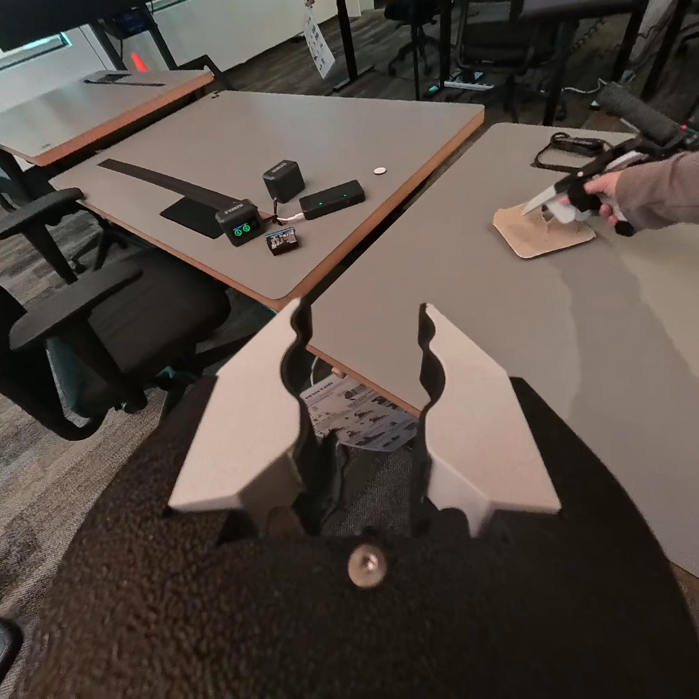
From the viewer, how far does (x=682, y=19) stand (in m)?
1.613

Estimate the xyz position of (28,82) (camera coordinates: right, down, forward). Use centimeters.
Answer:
(-314.0, -263.7, 327.4)

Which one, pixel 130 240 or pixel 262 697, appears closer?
pixel 262 697

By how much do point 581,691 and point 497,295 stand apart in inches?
19.63

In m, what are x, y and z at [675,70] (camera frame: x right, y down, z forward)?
(2.153, -1.847, 1.990)

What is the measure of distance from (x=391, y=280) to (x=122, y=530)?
20.66 inches

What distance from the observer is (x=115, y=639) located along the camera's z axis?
0.046 m

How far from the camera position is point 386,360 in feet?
1.510

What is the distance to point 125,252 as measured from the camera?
205.0 centimetres

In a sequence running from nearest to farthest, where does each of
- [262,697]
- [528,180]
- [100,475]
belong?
[262,697], [528,180], [100,475]

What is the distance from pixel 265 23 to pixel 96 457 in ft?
19.369

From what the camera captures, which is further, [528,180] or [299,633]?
[528,180]

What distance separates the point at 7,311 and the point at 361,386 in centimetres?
92.8

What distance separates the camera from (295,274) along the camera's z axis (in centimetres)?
56.7

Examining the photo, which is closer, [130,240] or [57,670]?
[57,670]

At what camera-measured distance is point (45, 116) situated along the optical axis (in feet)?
4.823

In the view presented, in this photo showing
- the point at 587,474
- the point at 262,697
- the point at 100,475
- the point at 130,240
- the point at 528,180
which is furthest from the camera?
the point at 130,240

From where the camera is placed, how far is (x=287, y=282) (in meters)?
0.561

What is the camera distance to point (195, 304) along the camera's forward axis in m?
0.899

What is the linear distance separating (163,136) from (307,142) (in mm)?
652

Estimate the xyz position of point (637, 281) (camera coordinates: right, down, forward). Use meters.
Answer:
(0.408, -0.098, 0.440)

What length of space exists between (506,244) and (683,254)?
23.8 centimetres

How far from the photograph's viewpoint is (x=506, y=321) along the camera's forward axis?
17.79 inches
